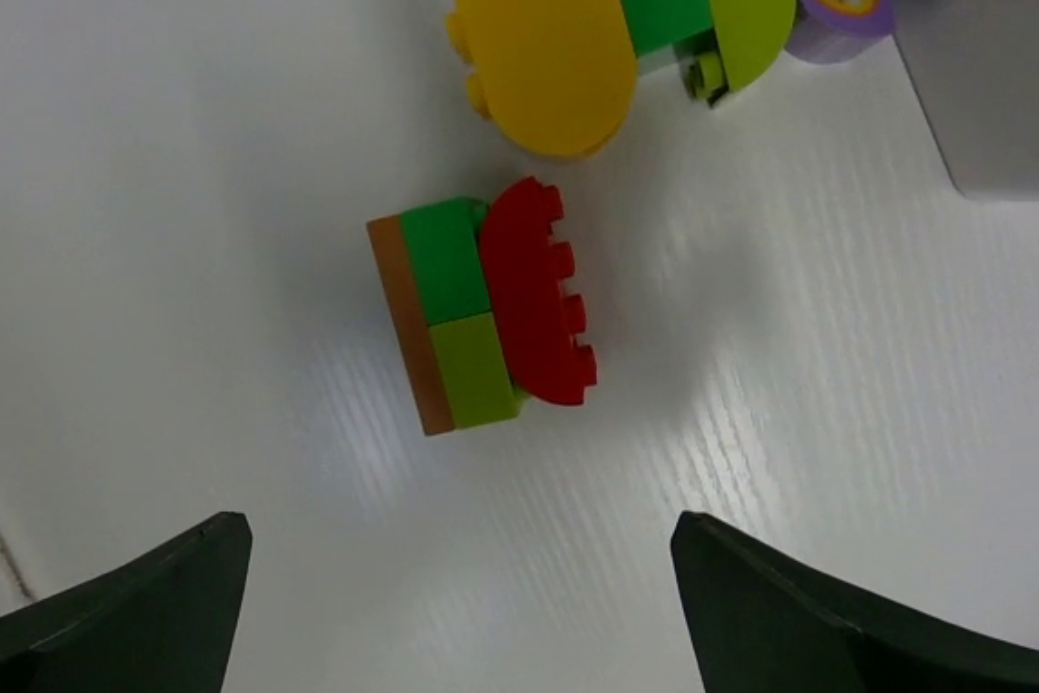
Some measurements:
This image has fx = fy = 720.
Question: Can you estimate how wide the small green brick seen at (x=477, y=383) actually is? A rough figure will do.
Answer: approx. 19mm

Question: real length of the small green brick seen at (x=477, y=383)? A rough figure will do.
Answer: approx. 30mm

Question: How far into the scene is the small green brick seen at (x=477, y=383), counting from the camera? A rough figure will do.
Answer: approx. 204mm

